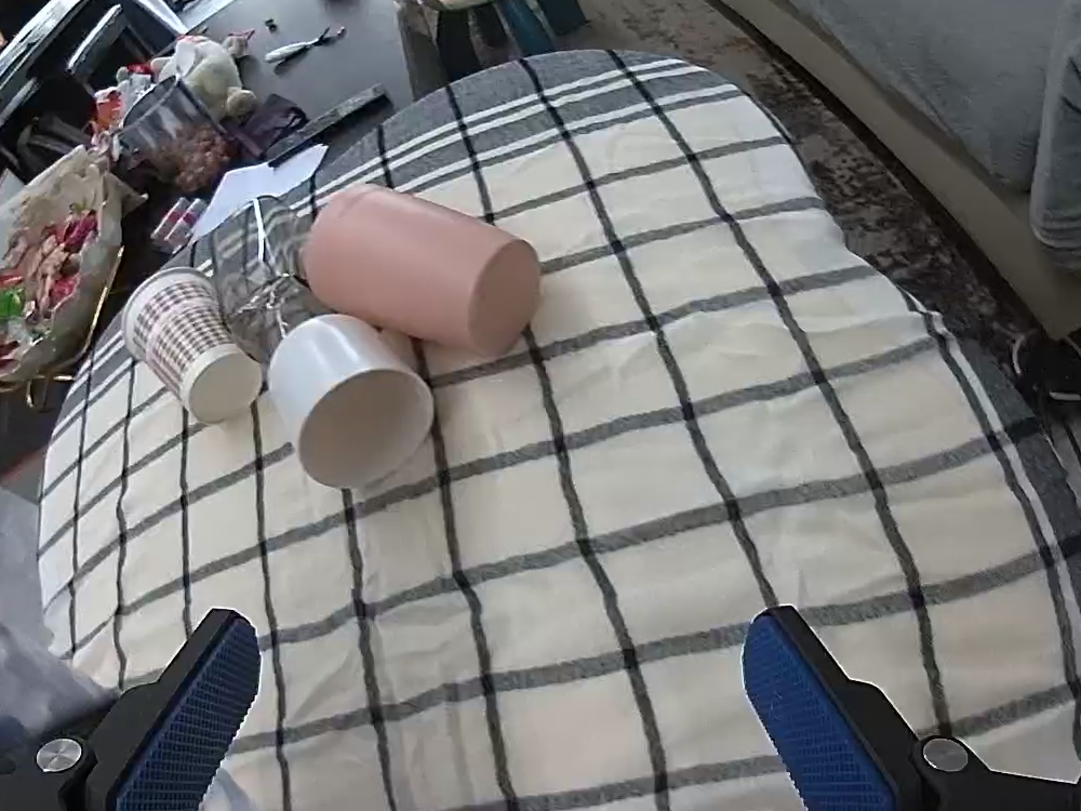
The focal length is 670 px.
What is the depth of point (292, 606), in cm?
31.0
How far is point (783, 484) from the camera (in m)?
0.247
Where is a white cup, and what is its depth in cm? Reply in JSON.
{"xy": [356, 410], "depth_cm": 28.9}
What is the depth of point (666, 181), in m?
0.340
